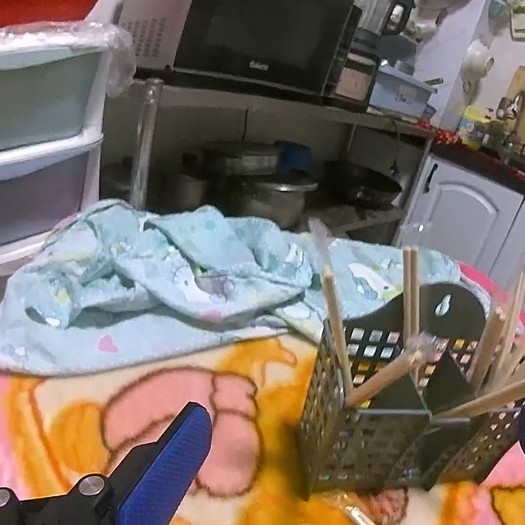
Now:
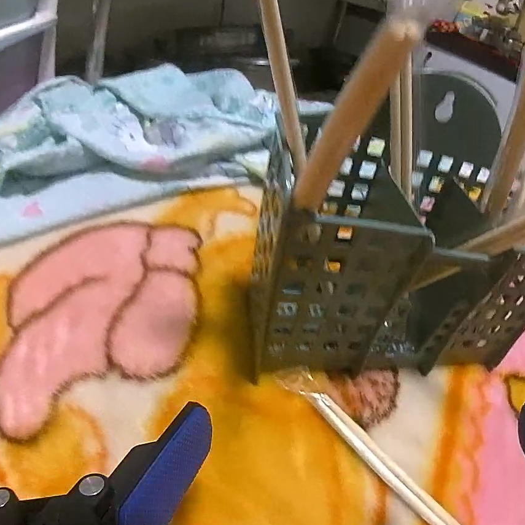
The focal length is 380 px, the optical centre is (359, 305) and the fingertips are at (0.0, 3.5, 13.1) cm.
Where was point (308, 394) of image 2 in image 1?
[344, 508]
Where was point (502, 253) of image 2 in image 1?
[479, 415]
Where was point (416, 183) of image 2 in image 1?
[421, 357]
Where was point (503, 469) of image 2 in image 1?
out of view
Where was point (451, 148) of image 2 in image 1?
[447, 333]
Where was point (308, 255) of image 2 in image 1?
[350, 429]
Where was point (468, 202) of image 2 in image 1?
[458, 373]
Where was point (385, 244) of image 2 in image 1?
[399, 419]
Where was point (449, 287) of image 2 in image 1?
[445, 434]
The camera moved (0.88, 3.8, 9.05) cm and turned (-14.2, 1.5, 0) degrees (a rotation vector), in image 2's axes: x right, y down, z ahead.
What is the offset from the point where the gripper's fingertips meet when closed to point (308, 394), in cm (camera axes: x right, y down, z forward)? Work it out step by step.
In image 1: (344, 508)
Lens distortion: large, but it has little effect on this depth
Corrected for the turn = (344, 508) rotated by (14.2, -1.5, 0) degrees = (336, 399)
Parallax in x = 336 − 308 = 28 px
Pixels from centre = 336 − 359 = -23 px
Depth = (focal length × move right − pixels from centre × move ahead) ÷ parallax = (380 × 0.88 − (-23) × 9.05) ÷ 28 = (334.4 − (-208.15)) ÷ 28 = 542.55 ÷ 28 = 19.4 cm
Right of the camera ≈ -2.7 cm
Down from the camera ≈ 4.7 cm
From the fingertips = (right, down, depth) − fingertips = (-2.7, 4.7, 19.4) − (0.0, 3.5, 13.1) = (-2.7, 1.2, 6.3) cm
Would the fingertips close on that exact spot? no
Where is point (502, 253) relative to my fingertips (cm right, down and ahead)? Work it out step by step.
In image 1: (479, 415)
Lens distortion: too large to triangulate
Depth ≈ 17.4 cm
Right of the camera ≈ 6.9 cm
Down from the camera ≈ -2.5 cm
From the fingertips = (right, down, depth) − fingertips = (6.9, -2.5, 17.4) − (0.0, 3.5, 13.1) = (6.9, -6.0, 4.3) cm
Would the fingertips close on that exact spot? no
